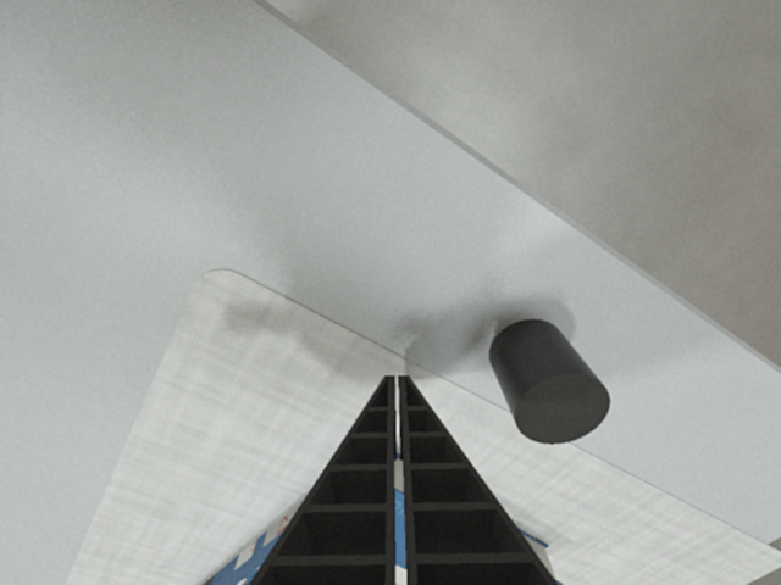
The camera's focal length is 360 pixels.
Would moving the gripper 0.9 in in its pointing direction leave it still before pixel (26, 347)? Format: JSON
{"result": false}

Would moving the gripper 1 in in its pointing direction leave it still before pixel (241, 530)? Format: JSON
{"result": false}

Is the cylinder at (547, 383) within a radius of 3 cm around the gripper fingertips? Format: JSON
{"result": false}

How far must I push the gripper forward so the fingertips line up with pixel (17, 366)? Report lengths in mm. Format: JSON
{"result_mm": 11}

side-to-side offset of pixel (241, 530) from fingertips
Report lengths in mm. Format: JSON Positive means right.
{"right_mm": -82}

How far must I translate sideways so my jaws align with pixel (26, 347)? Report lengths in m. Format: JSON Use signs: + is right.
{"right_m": -0.142}

